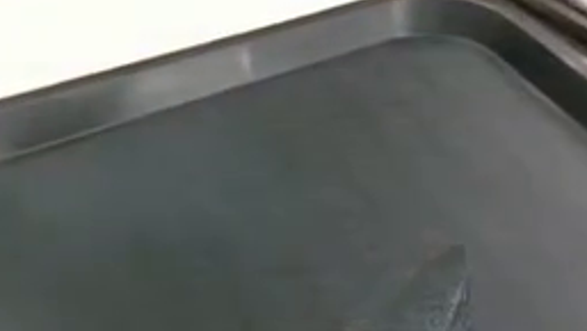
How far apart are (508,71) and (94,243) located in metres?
0.226

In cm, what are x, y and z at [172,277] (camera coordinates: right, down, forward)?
(-4.7, 4.5, 32.4)

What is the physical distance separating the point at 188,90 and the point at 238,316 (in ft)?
0.516

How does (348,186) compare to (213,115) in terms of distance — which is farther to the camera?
(213,115)

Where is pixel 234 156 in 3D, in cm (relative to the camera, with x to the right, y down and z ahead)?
(-2.7, -0.5, 37.9)

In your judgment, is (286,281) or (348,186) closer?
(286,281)

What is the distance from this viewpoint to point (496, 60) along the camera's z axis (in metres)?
0.415

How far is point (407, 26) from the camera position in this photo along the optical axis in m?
0.445

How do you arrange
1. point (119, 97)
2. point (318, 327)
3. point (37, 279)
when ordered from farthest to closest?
point (119, 97) → point (37, 279) → point (318, 327)

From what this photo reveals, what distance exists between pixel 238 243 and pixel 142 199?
5.6 cm

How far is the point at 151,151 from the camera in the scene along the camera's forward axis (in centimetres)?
39.0

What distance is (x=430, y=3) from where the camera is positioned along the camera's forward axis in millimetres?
440

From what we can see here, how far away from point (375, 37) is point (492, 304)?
0.683ft

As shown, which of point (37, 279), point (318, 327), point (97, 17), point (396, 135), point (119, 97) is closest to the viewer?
point (318, 327)

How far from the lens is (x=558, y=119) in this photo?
0.366 metres

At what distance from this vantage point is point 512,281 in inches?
11.51

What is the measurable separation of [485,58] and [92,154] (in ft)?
0.699

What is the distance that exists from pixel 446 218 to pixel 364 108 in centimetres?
9.4

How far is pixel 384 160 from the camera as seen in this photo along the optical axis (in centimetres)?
36.1

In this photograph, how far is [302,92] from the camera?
1.361ft

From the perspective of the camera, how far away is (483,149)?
0.357 meters

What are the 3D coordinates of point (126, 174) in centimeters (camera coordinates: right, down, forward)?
(-7.5, 0.4, 37.9)

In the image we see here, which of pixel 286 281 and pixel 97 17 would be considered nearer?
pixel 286 281
